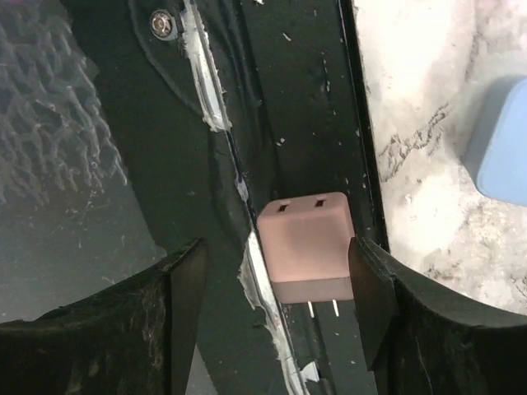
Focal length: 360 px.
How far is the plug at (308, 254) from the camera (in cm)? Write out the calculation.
True size ≈ 4.9 cm
Endpoints: (301, 196), (315, 301)
Apparent size = √((315 - 301)² + (301 - 196)²) = 106 px
Distance from the camera = focal length × true size / apparent size = 360 × 4.9 / 106 = 16.6 cm
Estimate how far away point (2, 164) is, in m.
0.206
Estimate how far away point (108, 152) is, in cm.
18.7
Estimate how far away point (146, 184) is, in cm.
19.0
